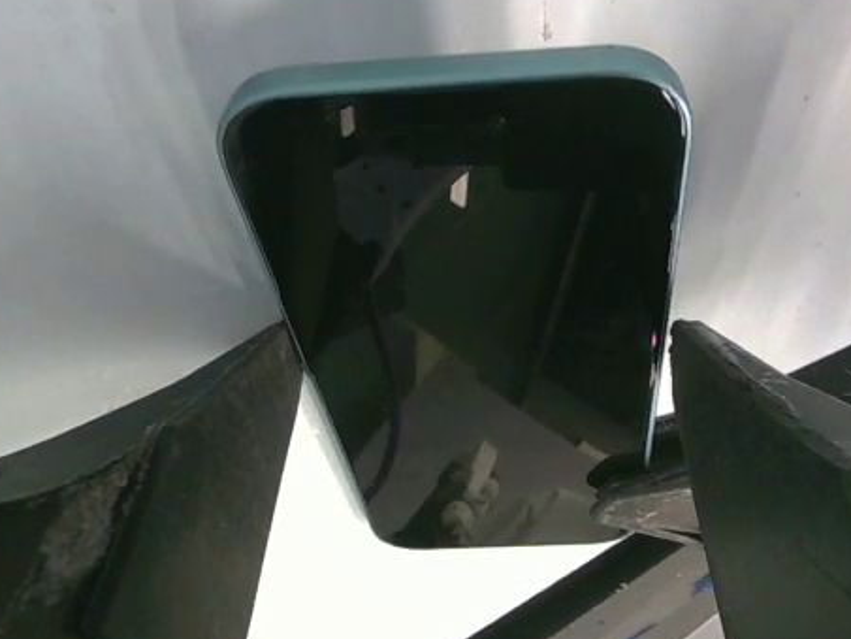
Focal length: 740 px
1. How much distance separates the camera from the phone?
approximately 134 mm
2. Give your best guess for how wide the phone is.
approximately 72 mm
